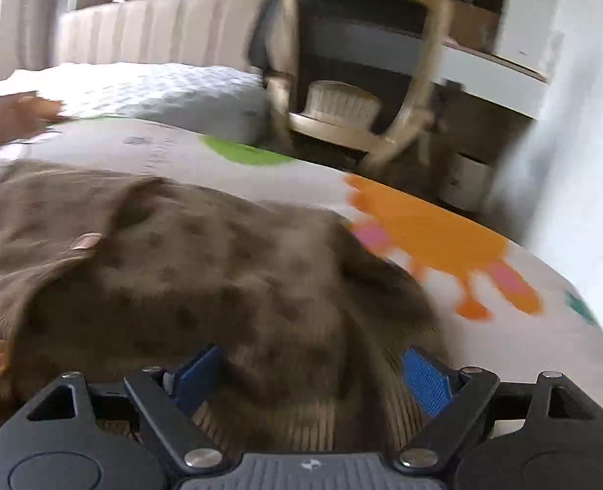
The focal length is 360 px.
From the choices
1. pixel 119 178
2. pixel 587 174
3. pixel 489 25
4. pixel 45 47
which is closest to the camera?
pixel 119 178

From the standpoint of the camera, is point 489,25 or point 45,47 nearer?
point 489,25

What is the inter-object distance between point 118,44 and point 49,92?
0.775 m

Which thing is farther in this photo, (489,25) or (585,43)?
(489,25)

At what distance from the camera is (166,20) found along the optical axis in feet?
4.353

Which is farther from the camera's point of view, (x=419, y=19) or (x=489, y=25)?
(x=489, y=25)

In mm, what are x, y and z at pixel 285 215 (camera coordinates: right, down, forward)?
(-8, -16, 196)

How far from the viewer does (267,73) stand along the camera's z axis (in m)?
1.035

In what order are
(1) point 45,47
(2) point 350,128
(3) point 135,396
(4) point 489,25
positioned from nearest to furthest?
1. (3) point 135,396
2. (2) point 350,128
3. (4) point 489,25
4. (1) point 45,47

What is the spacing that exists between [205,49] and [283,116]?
0.642m

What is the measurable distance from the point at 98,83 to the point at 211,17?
58.1cm

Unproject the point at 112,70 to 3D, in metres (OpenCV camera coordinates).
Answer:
(-0.786, -0.733, 1.241)

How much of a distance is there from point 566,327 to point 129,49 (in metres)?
1.884

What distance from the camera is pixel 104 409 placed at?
7.6 cm

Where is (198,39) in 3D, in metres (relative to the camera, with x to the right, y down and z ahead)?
(-0.439, -0.873, 1.326)

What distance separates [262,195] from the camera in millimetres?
310

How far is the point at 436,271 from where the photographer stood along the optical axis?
258 mm

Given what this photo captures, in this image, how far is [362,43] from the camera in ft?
2.926

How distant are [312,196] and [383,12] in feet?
2.511

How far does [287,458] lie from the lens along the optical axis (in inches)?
2.19

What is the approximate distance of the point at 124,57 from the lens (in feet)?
4.778

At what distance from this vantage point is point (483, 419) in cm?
6.9

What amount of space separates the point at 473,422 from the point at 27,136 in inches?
23.12
